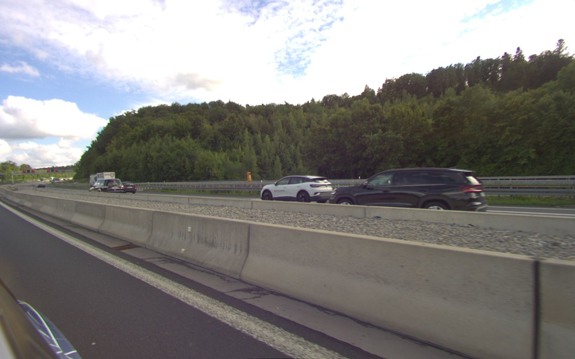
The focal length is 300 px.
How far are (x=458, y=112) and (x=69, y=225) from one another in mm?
48412

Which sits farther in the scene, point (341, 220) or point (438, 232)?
point (341, 220)

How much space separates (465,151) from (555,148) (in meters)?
9.41

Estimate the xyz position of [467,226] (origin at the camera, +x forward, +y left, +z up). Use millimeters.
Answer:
(4600, -2837, -724)

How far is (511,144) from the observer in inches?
1531

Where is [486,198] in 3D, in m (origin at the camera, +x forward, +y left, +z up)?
(7.32, -4.98, -0.47)

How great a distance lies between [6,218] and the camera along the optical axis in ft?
46.0

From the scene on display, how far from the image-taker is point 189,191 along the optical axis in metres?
37.0

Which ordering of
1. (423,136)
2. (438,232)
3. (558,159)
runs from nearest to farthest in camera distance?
1. (438,232)
2. (558,159)
3. (423,136)

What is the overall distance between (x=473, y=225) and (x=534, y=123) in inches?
1680

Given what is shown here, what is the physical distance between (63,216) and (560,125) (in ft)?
154

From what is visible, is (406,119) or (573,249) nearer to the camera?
(573,249)

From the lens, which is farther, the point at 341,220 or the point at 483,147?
the point at 483,147

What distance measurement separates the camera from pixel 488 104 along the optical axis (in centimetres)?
3992

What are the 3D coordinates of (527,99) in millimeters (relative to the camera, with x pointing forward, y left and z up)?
(39423, -32206, 10105)

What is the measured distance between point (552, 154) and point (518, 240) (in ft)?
141

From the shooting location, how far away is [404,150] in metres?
44.0

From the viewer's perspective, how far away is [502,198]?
7.14m

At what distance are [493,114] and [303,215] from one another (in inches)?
1705

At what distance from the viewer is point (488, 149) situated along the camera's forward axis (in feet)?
131

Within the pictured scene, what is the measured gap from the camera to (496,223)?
4567 mm

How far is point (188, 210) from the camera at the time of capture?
845 centimetres

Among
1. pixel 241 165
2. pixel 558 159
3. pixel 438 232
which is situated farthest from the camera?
pixel 241 165
